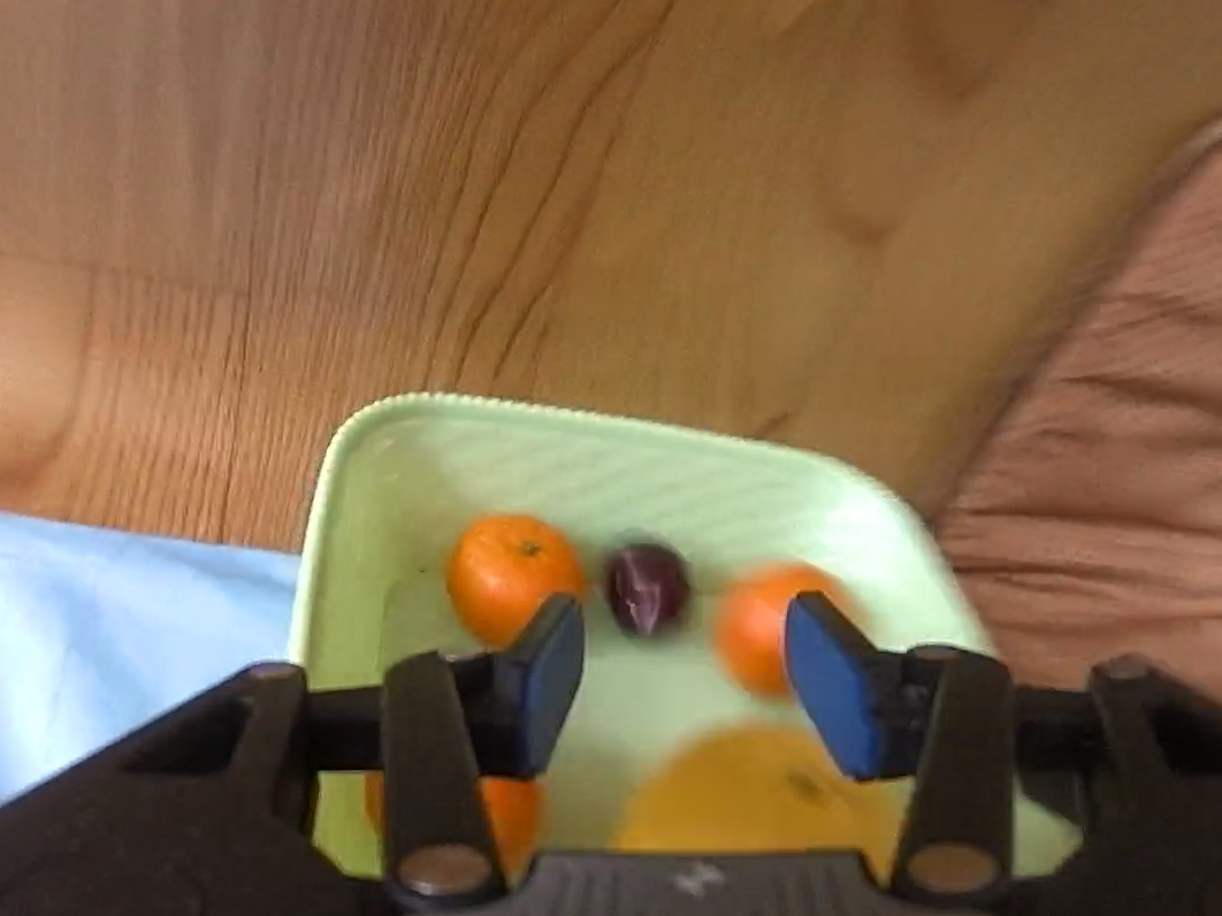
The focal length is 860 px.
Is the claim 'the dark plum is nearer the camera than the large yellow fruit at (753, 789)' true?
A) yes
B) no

B)

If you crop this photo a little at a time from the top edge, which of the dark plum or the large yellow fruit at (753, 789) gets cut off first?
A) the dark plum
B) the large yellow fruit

A)

